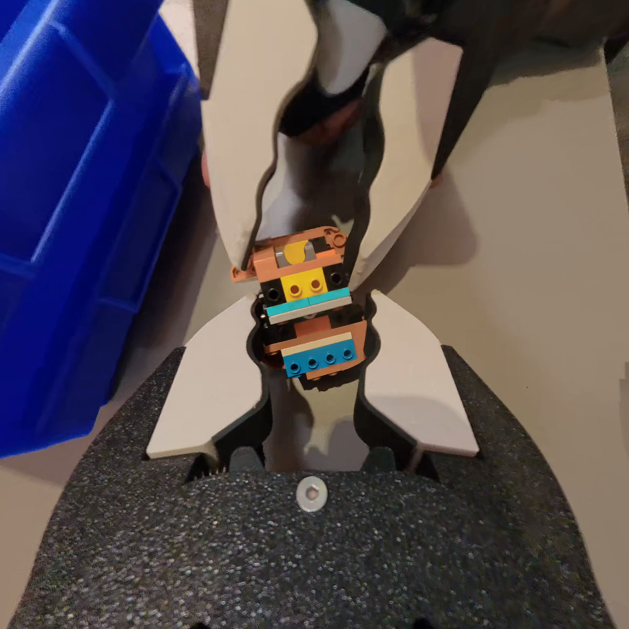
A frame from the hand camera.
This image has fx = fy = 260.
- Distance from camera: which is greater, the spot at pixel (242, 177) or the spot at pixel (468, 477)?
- The spot at pixel (242, 177)
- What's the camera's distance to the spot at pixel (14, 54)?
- 80 mm
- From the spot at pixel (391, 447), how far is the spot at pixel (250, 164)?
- 99 mm
